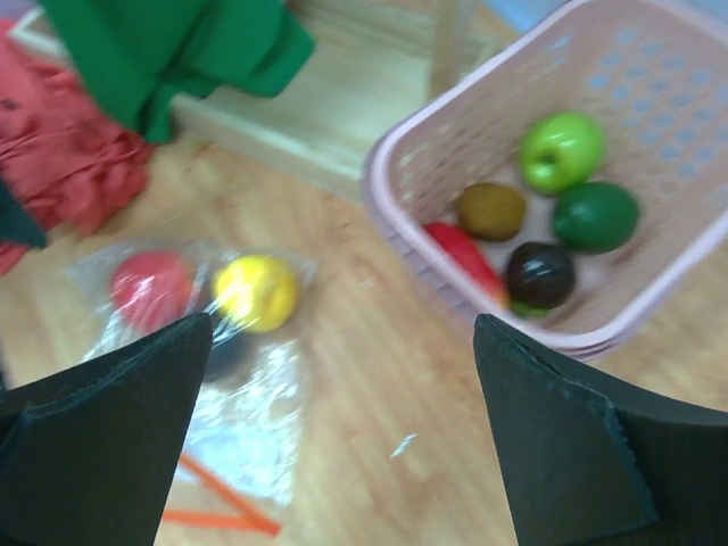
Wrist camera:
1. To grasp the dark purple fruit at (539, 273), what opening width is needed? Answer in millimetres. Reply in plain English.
Width-wise, the dark purple fruit at (539, 273) comes in at 59 mm.
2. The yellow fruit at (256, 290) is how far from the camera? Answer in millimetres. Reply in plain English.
The yellow fruit at (256, 290) is at a depth of 388 mm.
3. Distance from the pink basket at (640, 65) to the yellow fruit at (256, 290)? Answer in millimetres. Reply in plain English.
Going straight from the yellow fruit at (256, 290) to the pink basket at (640, 65) covers 381 mm.
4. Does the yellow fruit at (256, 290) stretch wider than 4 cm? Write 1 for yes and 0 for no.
1
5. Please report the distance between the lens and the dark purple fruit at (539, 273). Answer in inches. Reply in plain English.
The dark purple fruit at (539, 273) lies at roughly 15.1 in from the camera.
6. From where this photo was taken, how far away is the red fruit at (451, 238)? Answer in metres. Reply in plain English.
The depth of the red fruit at (451, 238) is 0.407 m.
